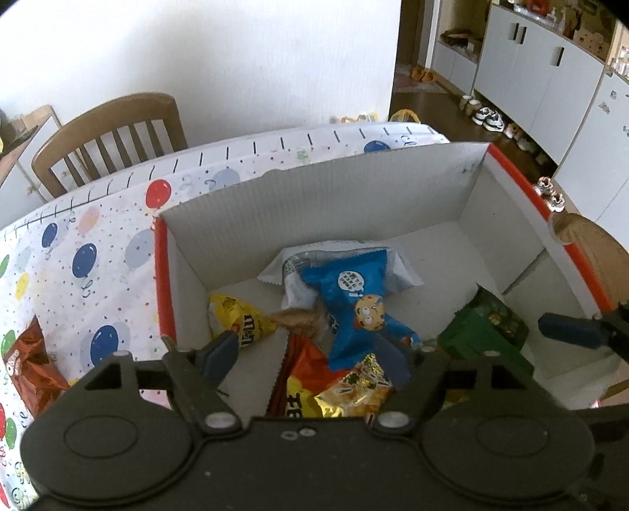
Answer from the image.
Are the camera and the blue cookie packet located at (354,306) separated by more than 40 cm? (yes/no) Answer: no
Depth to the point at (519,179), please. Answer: 18.0 cm
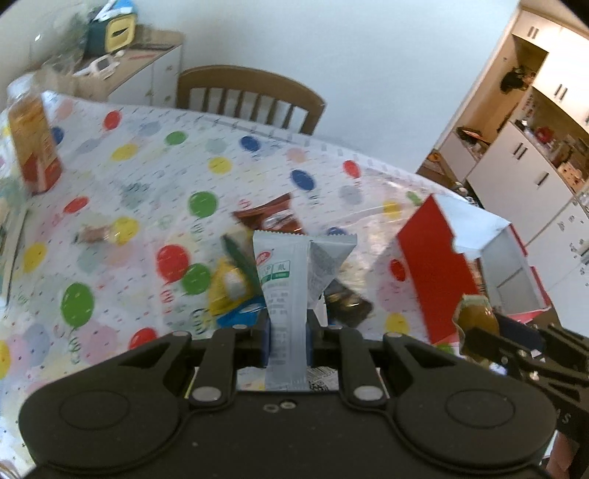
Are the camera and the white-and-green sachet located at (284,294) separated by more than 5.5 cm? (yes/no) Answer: yes
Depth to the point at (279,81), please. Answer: 67.1 cm
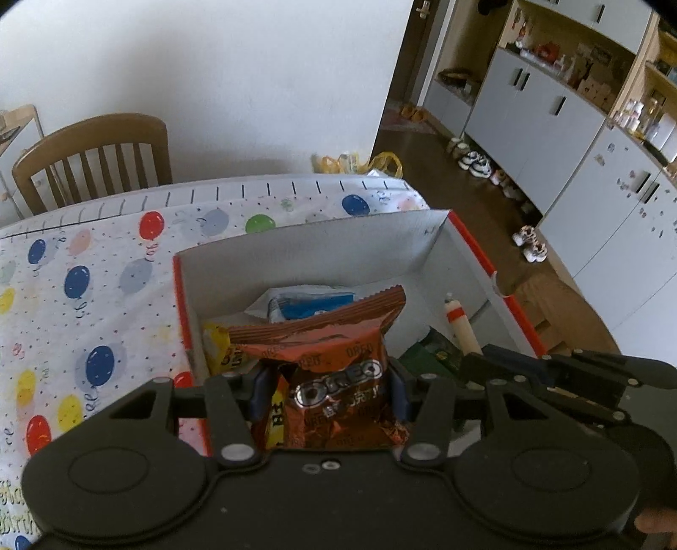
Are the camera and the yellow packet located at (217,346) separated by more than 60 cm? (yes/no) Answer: no
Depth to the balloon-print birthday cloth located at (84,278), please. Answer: 29.9 cm
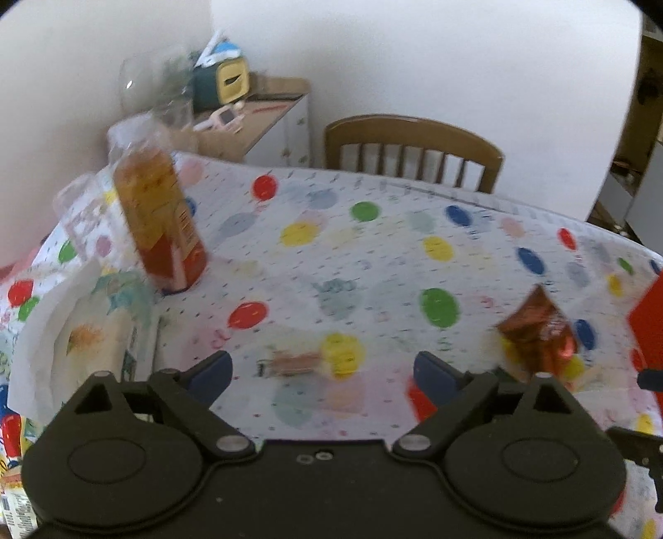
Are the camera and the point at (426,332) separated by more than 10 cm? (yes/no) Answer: yes
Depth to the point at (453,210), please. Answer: 41.2 cm
